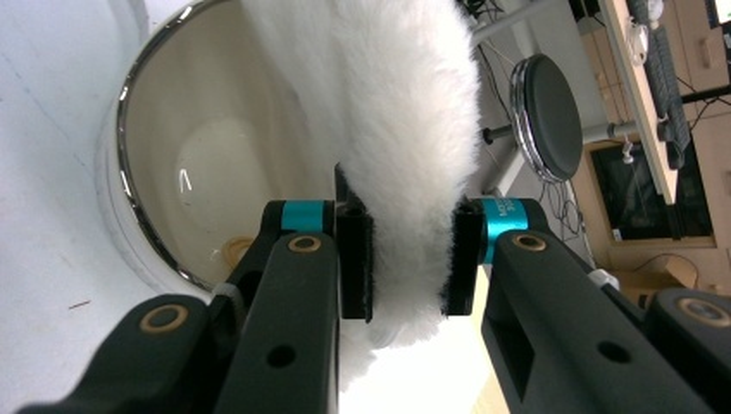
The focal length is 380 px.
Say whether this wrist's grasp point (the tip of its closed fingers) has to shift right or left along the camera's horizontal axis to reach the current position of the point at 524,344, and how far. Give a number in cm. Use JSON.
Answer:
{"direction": "right", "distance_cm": 2.1}

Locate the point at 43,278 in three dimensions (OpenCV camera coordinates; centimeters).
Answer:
(-13.9, 3.1, 16.1)

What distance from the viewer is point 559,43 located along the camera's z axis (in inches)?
58.69

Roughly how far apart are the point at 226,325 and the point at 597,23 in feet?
5.913

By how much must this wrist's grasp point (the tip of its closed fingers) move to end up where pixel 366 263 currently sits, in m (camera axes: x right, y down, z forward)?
(-0.008, 0.008, -0.018)

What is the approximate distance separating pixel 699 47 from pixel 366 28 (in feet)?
7.465

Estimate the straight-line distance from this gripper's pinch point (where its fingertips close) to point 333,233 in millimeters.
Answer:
27

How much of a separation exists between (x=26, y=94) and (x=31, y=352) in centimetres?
11.2

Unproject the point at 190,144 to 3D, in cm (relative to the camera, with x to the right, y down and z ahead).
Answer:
(-9.1, -3.2, 19.4)

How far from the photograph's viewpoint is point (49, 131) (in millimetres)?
168

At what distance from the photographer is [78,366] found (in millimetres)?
165

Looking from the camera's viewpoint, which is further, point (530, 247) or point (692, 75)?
point (692, 75)

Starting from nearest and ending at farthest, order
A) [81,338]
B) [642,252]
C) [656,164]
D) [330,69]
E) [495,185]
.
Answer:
[330,69]
[81,338]
[656,164]
[495,185]
[642,252]

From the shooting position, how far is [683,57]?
5.624 ft

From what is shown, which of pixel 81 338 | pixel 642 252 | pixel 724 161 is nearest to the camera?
pixel 81 338

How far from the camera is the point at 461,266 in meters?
0.096

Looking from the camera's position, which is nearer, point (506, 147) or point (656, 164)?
point (656, 164)

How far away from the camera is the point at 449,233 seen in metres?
0.094

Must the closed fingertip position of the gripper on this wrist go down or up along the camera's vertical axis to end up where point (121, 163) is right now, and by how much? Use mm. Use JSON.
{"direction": "up", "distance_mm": 21}

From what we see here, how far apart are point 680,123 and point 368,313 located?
149.6 centimetres

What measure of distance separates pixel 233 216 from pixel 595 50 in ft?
5.640

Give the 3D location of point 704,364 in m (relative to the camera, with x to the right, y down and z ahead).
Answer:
(0.046, 0.022, 0.051)

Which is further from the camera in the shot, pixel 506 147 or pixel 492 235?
pixel 506 147

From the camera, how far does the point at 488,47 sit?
1.834 metres

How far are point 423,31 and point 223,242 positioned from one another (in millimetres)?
156

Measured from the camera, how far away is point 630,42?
1002 mm

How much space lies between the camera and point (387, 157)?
92 millimetres
